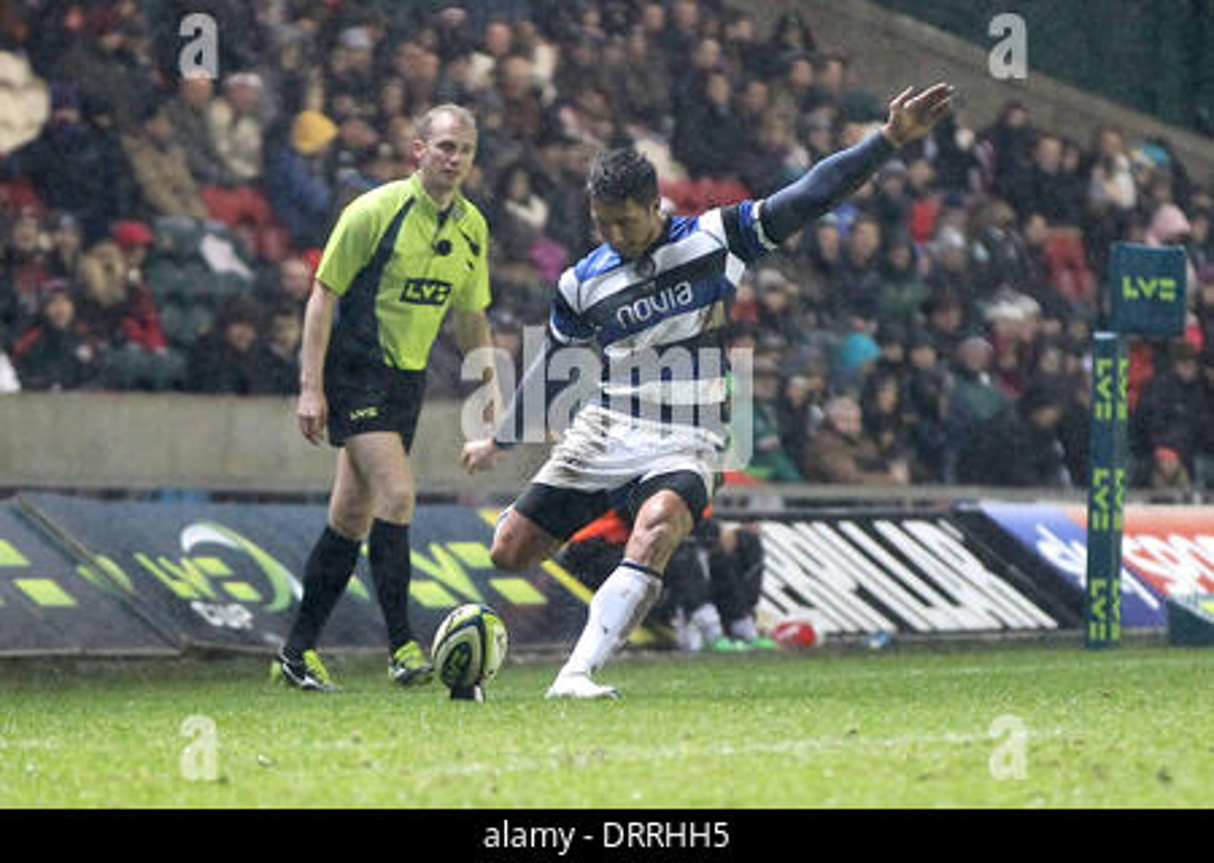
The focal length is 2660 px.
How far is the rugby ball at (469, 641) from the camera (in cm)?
935.9
